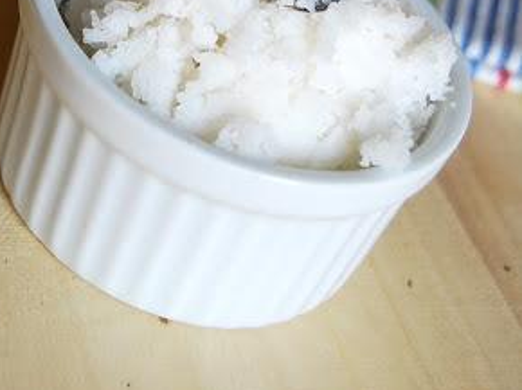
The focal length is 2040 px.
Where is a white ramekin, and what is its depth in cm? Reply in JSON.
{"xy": [180, 180], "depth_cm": 39.7}
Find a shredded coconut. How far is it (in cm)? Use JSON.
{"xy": [252, 27], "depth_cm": 40.1}
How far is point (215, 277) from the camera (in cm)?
41.2
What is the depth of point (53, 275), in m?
0.424
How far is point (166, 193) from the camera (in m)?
0.403
